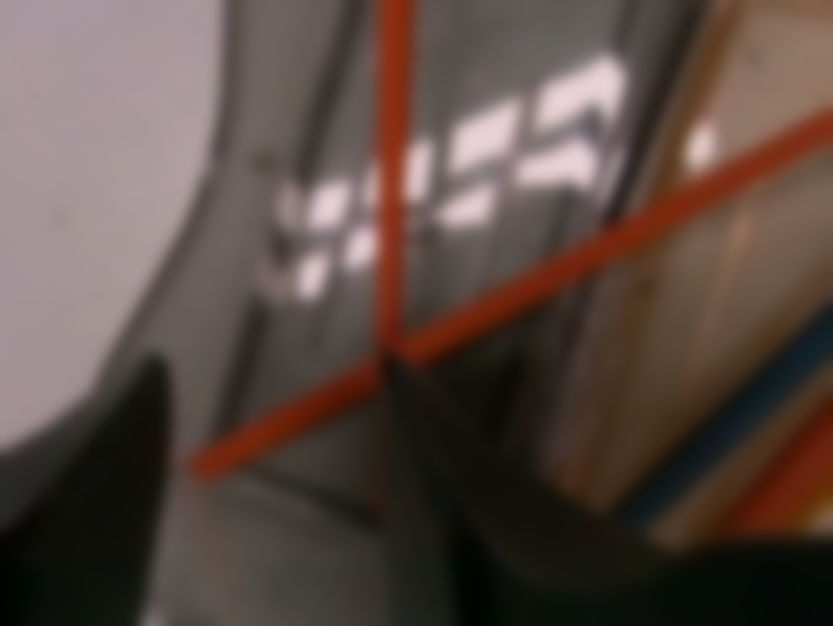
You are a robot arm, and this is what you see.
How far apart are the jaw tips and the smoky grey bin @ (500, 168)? roughly 8.9 centimeters
